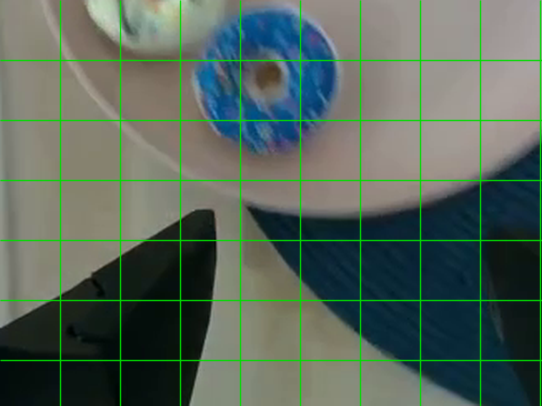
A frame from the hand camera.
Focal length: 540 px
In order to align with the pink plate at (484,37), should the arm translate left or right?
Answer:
right
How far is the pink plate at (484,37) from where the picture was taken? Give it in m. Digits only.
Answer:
0.181
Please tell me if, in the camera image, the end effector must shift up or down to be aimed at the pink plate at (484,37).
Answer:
up
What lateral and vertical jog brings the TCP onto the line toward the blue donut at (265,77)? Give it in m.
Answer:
left by 0.023; up by 0.017
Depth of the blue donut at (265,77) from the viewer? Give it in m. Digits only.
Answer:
0.170
